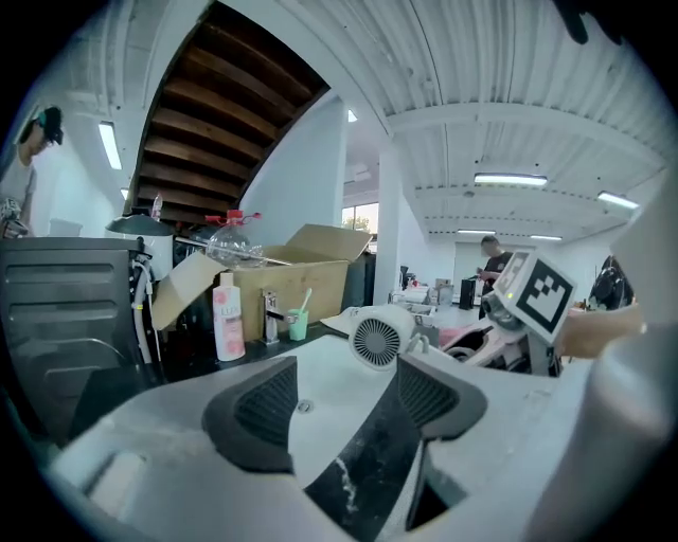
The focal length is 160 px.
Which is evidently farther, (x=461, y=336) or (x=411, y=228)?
(x=411, y=228)

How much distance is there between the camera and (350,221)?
18.162 ft

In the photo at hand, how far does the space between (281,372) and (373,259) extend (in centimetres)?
185.2

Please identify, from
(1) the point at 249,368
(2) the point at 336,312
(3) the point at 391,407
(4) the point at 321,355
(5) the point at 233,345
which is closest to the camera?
(1) the point at 249,368

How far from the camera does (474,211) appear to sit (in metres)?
3.158

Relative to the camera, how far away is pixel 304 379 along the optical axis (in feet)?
1.015

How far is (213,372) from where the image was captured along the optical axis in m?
0.260

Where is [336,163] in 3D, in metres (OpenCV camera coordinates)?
(-0.049, -0.832, 1.050)

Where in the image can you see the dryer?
[378, 340]

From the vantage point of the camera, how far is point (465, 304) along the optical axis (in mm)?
4257

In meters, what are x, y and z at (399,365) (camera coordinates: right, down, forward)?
(0.033, 0.053, 0.083)

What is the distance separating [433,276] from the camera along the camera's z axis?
15.963 ft

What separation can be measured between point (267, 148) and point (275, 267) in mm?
1637

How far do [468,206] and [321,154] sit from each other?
372.8 cm

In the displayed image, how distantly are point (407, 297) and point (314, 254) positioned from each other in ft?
4.773

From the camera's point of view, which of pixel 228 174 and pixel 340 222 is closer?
pixel 340 222

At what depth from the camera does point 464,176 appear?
6.789ft

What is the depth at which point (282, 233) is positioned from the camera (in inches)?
54.23
